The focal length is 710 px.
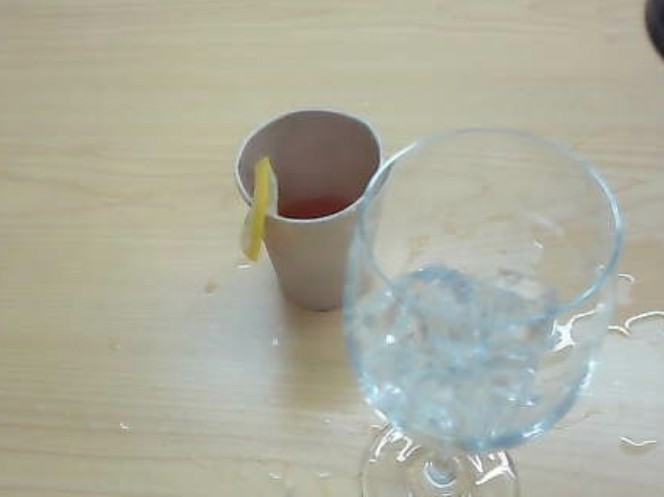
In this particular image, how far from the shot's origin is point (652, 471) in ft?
1.110

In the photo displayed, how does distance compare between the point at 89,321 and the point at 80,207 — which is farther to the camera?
the point at 80,207

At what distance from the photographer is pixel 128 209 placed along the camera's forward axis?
463 mm

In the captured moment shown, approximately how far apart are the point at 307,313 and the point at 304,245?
0.235 ft

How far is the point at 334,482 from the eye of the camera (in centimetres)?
34.3

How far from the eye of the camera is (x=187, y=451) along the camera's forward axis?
14.05 inches

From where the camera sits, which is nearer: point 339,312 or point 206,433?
point 206,433

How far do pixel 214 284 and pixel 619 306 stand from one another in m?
0.229

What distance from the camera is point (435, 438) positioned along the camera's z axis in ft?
0.708

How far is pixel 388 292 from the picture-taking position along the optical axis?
0.194 meters

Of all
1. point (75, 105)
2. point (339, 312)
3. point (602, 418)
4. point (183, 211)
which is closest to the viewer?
point (602, 418)

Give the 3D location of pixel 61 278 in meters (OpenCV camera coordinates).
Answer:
(-0.168, 0.018, 0.431)

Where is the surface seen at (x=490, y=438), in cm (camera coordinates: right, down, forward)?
(4.8, 5.8, 21.3)

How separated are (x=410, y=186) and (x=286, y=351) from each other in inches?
8.22

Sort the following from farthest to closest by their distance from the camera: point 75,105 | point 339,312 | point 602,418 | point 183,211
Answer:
point 75,105
point 183,211
point 339,312
point 602,418

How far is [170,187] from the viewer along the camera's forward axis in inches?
18.61

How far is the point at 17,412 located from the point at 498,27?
1.398 feet

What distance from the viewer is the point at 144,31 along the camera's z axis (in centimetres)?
58.0

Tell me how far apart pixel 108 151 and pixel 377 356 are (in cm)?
35.1

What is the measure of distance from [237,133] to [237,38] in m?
0.106

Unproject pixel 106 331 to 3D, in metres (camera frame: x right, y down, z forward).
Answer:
(-0.132, 0.048, 0.405)

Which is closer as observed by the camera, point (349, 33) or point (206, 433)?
point (206, 433)

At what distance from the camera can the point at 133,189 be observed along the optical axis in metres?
0.474
